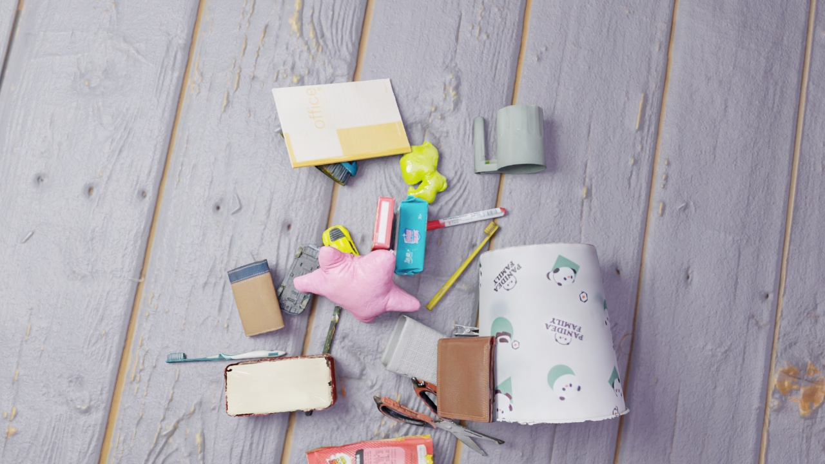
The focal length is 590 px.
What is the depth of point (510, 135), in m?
0.977
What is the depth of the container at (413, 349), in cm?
96.4
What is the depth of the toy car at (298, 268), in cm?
97.8
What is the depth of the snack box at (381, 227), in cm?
94.0
